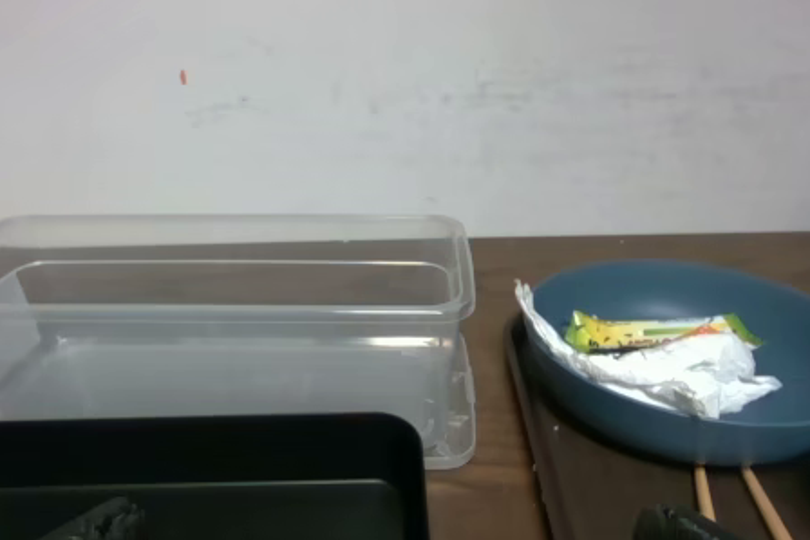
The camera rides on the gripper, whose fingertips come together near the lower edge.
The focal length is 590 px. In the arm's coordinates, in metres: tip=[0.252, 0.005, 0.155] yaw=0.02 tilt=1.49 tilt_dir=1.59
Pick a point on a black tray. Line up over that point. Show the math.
Black tray: pixel (281, 501)
Going straight down, the gripper lands: below the image
Gap right in the image ~ -0.060 m
Gap up in the image ~ 0.156 m
Image right, in the arm's axes = (cos(yaw), sin(yaw)) = (cos(0.02), sin(0.02)) = (1.000, 0.020)
Image up, in the arm's axes = (-sin(yaw), cos(yaw)) = (-0.020, 1.000)
Move = gap right * image right + gap up * image up = -0.060 * (1.000, 0.020) + 0.156 * (-0.020, 1.000) = (-0.063, 0.155) m
Goal = tip + move = (0.252, 0.005) + (-0.063, 0.155) = (0.189, 0.160) m
Length of the move = sqrt((-0.063)**2 + 0.155**2) = 0.167 m
Lined up already (within 0.02 m)? 0.167 >= 0.02, so no
